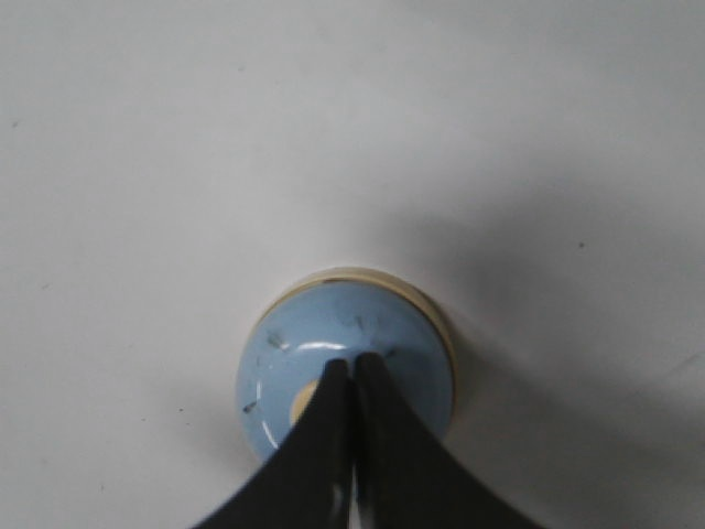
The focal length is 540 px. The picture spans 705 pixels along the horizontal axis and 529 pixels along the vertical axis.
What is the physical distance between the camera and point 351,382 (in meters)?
0.103

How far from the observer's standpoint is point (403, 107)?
6.30 inches

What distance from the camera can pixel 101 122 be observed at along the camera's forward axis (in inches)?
6.76

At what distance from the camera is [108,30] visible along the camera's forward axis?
169mm

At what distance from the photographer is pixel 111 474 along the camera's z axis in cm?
17.9

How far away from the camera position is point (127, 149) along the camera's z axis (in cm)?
17.2

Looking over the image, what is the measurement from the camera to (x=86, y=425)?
0.179m

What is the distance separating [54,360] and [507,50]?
0.559 ft

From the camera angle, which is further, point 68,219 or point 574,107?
point 68,219

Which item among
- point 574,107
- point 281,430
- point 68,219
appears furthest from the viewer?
point 68,219

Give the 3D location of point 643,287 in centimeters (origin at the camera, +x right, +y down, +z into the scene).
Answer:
(8.4, 1.0, 15.7)

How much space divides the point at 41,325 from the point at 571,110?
177mm

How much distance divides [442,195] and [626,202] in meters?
0.051

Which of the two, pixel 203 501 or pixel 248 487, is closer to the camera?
pixel 248 487

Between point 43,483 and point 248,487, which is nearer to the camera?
point 248,487

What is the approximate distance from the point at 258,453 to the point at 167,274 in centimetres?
6.5

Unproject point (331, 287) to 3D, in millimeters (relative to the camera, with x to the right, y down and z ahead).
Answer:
(-5, 9, 141)

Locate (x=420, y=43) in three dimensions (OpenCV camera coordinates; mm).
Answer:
(21, -60, 158)

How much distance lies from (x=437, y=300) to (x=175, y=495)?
0.106m

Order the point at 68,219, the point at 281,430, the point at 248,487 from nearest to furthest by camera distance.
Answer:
the point at 248,487
the point at 281,430
the point at 68,219

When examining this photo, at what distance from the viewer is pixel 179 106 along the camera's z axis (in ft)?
0.553

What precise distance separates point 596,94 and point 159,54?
130 millimetres

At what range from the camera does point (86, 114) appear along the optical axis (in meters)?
0.172
